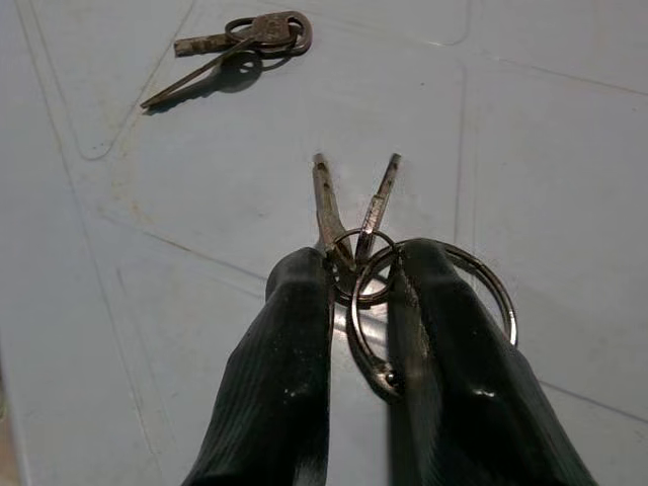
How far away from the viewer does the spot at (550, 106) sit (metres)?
Close to 0.141 metres.
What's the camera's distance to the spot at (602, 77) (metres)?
It's 0.147 metres away.
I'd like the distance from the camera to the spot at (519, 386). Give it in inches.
I'd estimate 2.4 inches.
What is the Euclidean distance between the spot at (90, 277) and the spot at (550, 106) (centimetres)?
Close to 15.5 centimetres.
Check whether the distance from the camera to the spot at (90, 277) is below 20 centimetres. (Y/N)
Y.
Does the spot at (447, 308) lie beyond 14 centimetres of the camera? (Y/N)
N.
